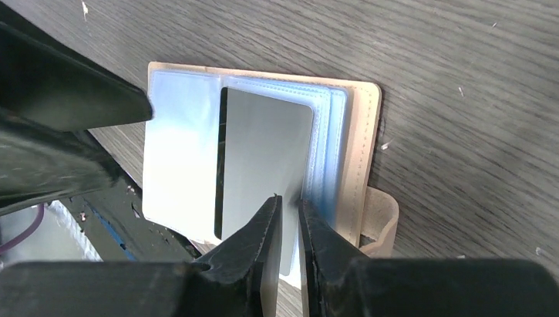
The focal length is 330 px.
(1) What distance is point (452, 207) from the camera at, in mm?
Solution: Looks like 116 mm.
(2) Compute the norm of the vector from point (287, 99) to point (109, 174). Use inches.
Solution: Estimated: 3.0 in.
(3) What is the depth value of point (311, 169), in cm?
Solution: Maybe 14.3 cm.
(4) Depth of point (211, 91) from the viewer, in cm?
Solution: Point (211, 91) sits about 17.8 cm away.
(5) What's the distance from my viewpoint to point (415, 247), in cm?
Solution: Close to 12.7 cm.
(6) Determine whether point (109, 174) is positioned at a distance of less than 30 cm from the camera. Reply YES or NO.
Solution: YES
